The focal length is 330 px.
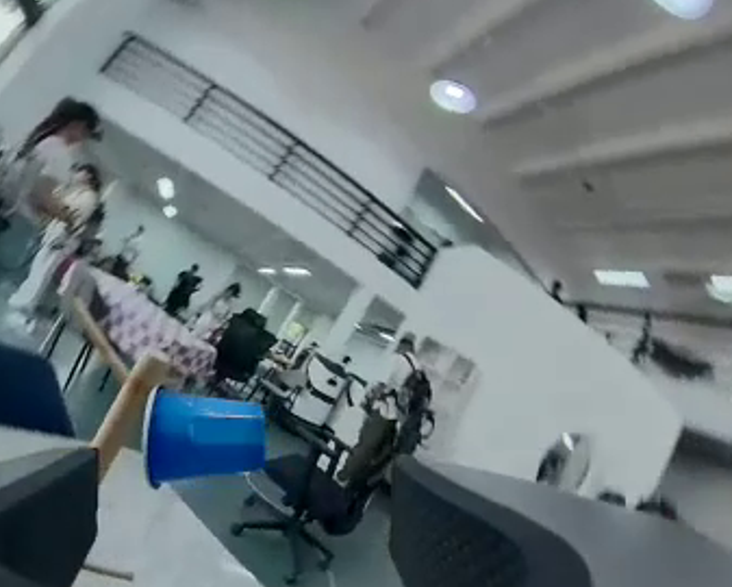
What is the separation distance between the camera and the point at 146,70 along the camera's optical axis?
3.433m

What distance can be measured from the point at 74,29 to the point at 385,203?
5.082 m

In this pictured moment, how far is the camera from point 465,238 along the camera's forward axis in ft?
23.383

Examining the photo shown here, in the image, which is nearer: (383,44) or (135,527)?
(135,527)

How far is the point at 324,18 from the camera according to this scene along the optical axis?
15.682ft

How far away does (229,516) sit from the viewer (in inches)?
63.75

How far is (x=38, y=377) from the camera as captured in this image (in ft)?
1.376

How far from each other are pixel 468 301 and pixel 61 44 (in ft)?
20.325

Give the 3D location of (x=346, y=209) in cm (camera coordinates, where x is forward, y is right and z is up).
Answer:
(516.9, -27.2, 131.0)

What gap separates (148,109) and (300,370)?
4.205 meters

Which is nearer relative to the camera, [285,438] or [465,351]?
[285,438]

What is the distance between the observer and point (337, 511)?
1519 millimetres

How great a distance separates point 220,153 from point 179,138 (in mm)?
625

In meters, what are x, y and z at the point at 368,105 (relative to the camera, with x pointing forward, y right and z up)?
(5.260, 0.189, 3.126)

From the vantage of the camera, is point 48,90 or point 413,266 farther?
point 413,266

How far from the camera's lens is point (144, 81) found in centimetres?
343.8

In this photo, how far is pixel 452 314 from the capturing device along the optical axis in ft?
16.046

